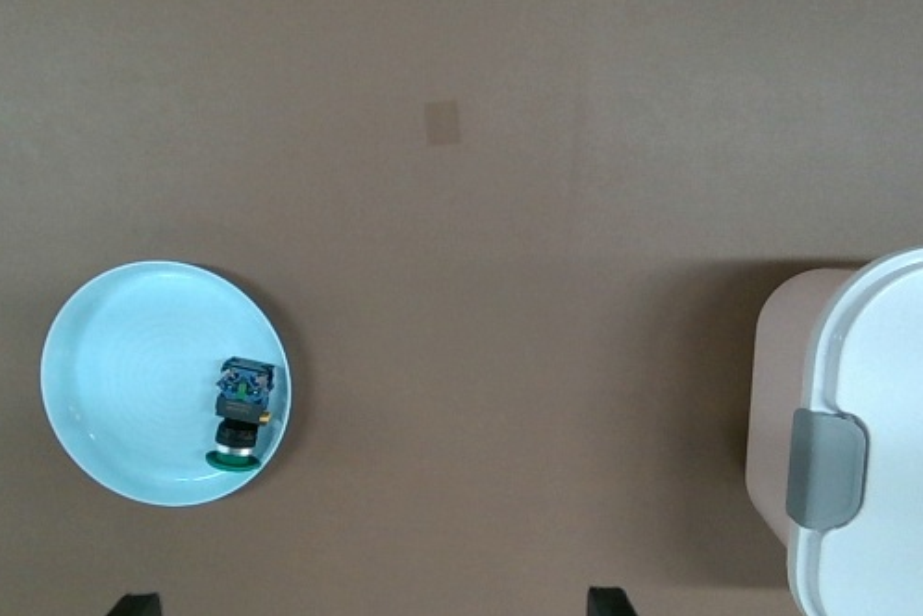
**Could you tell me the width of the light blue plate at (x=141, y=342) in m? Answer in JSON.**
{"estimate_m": 0.184}

